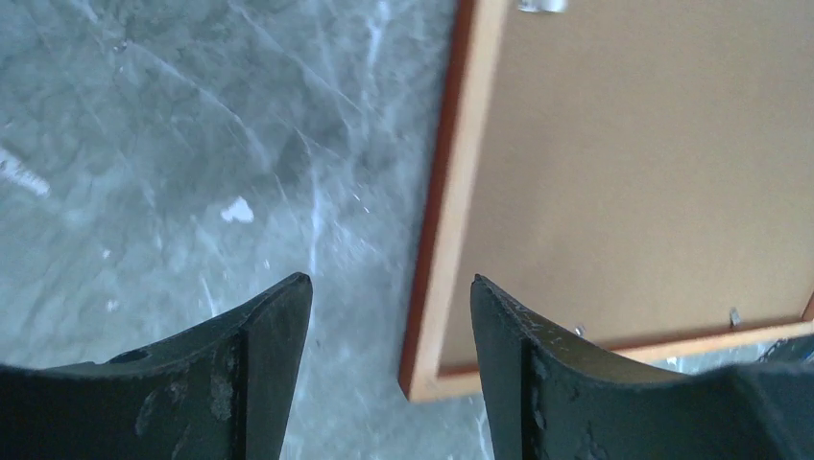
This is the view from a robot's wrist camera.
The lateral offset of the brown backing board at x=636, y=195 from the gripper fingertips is 0.157 m to the right.
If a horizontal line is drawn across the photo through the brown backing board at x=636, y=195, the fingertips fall below it.
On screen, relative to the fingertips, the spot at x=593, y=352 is lower.
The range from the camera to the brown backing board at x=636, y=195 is 0.271 m.
